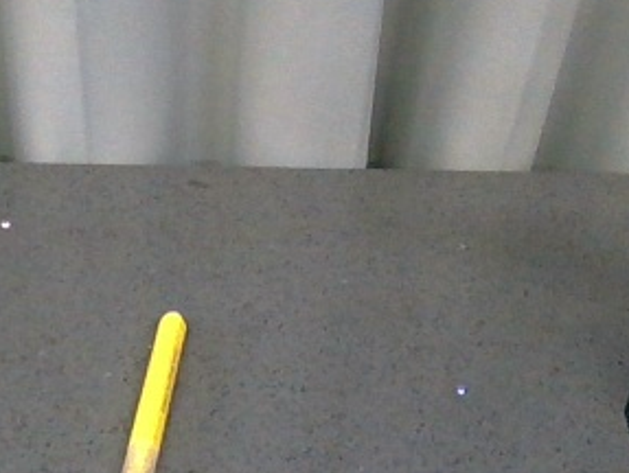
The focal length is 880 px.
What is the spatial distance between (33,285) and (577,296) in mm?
339

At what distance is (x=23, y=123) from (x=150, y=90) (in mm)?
99

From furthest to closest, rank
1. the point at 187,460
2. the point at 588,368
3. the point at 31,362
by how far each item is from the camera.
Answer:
the point at 588,368 → the point at 31,362 → the point at 187,460

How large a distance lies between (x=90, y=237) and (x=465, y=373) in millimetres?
250

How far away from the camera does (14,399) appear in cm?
44.6

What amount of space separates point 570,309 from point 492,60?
18.9 cm

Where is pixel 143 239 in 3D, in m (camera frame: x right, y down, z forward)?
(-0.114, 0.002, 0.573)

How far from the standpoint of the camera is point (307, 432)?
455 mm

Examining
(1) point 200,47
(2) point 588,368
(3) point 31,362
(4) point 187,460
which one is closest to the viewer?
(4) point 187,460

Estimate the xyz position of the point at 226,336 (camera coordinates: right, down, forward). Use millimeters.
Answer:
(-51, 57, 505)

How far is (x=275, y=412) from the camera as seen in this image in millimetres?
461

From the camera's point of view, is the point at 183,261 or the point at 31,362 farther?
the point at 183,261

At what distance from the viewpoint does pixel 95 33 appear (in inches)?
22.53

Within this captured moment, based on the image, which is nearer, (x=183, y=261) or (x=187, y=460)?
(x=187, y=460)

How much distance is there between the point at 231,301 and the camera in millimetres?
532

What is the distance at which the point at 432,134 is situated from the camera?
697 mm

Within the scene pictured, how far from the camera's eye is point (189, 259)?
560 mm

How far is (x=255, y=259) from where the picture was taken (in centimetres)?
56.8

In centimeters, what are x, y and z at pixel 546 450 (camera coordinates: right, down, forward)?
(11.5, 10.7, 46.8)

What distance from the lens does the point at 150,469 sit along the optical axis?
41.6cm

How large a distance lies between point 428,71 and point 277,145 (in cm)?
12.9

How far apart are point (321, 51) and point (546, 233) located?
201mm

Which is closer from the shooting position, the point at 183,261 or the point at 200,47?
the point at 183,261
